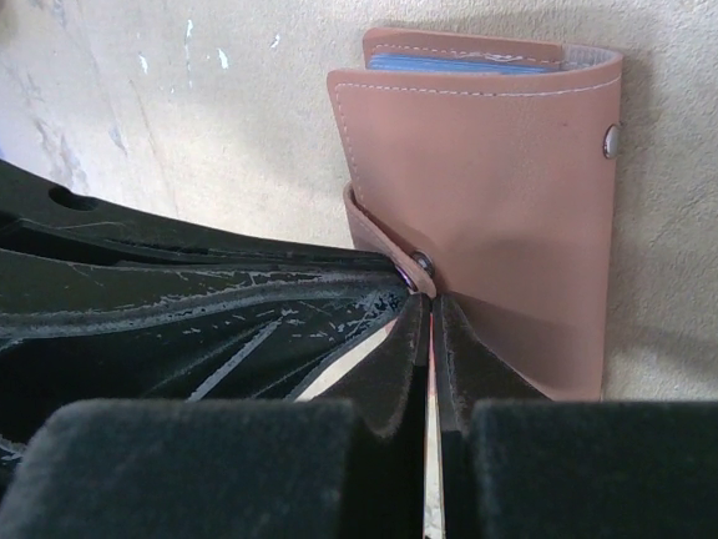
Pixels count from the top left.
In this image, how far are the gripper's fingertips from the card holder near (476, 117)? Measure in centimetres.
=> Roughly 5.6 cm.
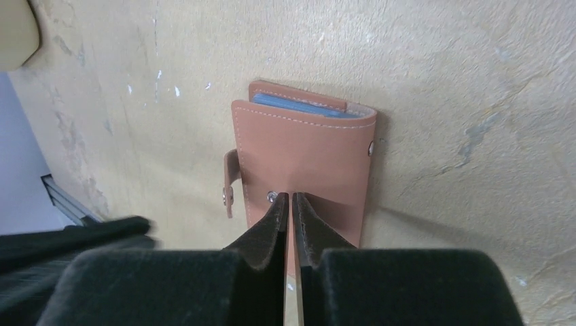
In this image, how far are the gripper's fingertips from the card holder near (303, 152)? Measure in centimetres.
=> Roughly 2.6 cm.
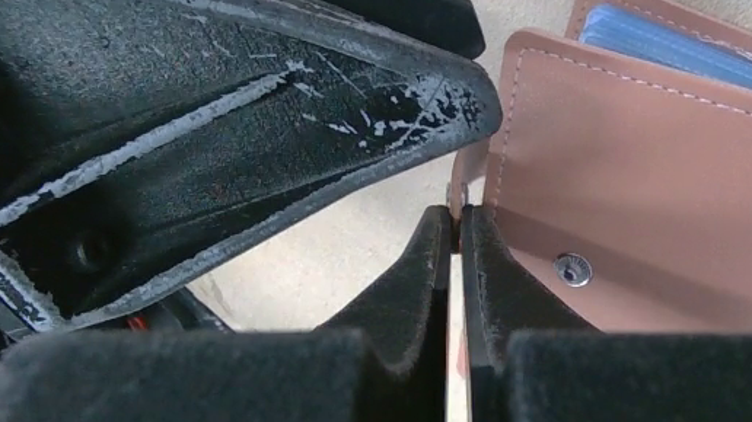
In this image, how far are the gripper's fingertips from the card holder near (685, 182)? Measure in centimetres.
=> Roughly 5.2 cm.
